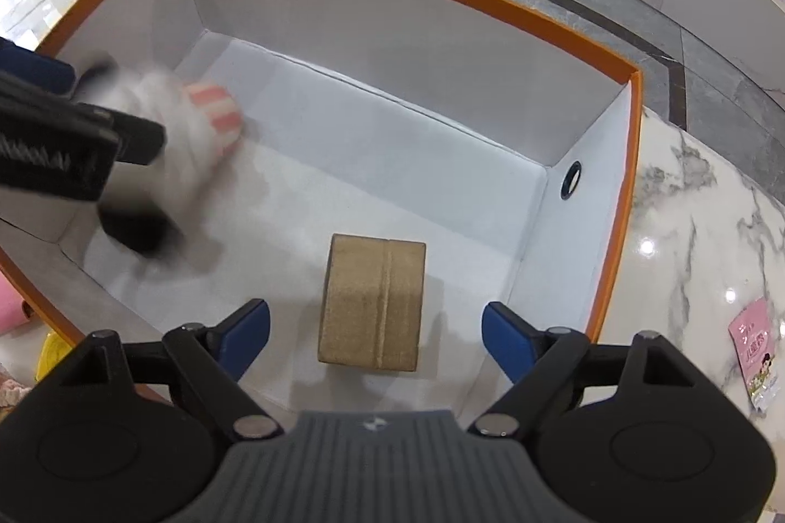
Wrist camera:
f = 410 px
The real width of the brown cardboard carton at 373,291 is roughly 4.8 cm.
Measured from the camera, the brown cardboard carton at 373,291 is 20.1 cm away.
